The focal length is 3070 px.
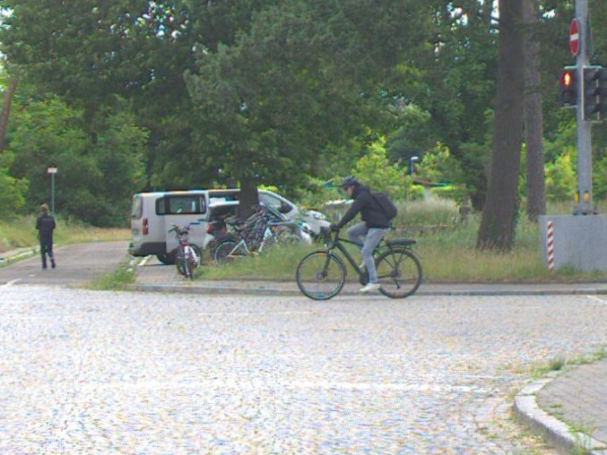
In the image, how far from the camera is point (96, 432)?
20.2 metres

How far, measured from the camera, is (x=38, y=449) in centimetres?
1879

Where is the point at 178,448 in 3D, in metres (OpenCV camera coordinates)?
(-0.77, 1.35, 18.85)

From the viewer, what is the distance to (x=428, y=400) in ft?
76.9

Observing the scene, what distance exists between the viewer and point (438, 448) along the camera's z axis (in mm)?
18875

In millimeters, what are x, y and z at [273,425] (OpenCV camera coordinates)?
(-200, 1316, 20452)

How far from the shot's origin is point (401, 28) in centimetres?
5363

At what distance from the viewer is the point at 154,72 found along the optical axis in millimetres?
68914

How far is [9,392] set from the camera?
24740 millimetres

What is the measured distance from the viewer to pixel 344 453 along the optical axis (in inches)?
728

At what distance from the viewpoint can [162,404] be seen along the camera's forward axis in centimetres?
2283

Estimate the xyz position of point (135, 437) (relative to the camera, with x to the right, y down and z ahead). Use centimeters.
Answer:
(-107, 133, 1960)
